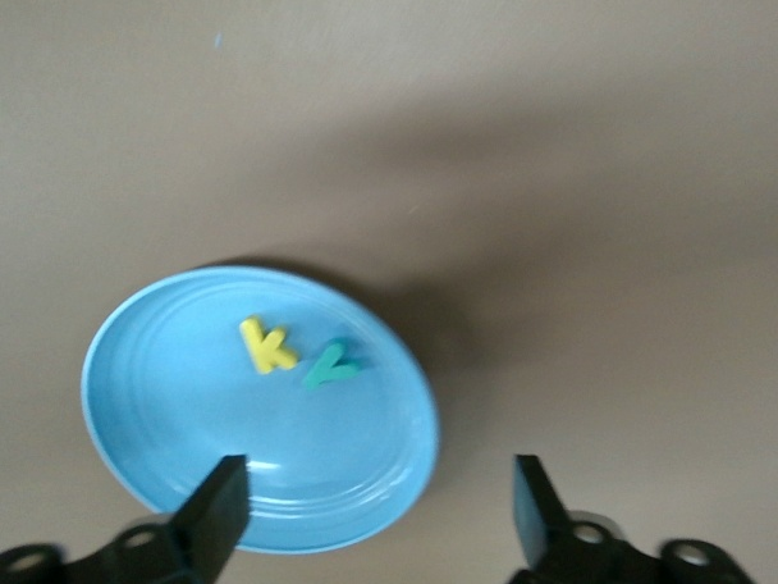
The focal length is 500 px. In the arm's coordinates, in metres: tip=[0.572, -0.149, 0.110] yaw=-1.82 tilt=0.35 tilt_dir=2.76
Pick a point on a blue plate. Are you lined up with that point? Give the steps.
Blue plate: at (165, 406)
Going straight down, the gripper lands at: (403, 307)
Offset right in the image ≈ -0.141 m
Offset up in the image ≈ -0.061 m
Image right, in the arm's axes = (cos(yaw), sin(yaw)) = (cos(-1.82), sin(-1.82)) = (-0.247, -0.969)
Image up, in the arm's axes = (-sin(yaw), cos(yaw)) = (0.969, -0.247)
Move = offset right × image right + offset up × image up = -0.141 × (-0.247, -0.969) + (-0.061) × (0.969, -0.247) = (-0.024, 0.152) m
New position = tip + move = (0.572, -0.149) + (-0.024, 0.152) = (0.548, 0.003) m
Length of the move = √((-0.024)² + 0.152²) = 0.154 m
Lined up (within 0.02 m)? 0.154 ≥ 0.02, so no
